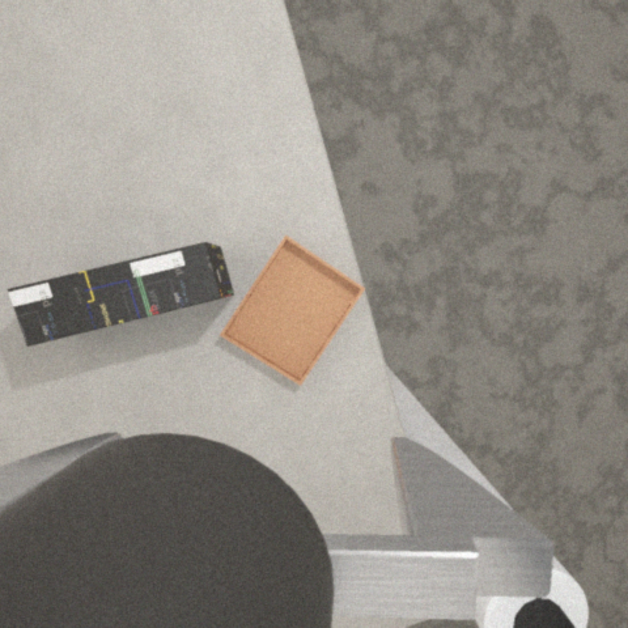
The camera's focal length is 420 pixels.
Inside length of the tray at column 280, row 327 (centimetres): 8.2 cm
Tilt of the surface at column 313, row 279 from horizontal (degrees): 0°
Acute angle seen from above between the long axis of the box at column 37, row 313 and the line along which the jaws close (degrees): 14°
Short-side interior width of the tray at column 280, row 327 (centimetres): 6.5 cm
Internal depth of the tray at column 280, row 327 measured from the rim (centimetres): 0.8 cm
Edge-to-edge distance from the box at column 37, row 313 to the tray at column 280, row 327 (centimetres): 0.8 cm
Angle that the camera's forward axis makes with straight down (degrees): 5°
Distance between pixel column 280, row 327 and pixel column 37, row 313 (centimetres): 15.1 cm
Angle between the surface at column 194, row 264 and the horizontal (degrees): 0°
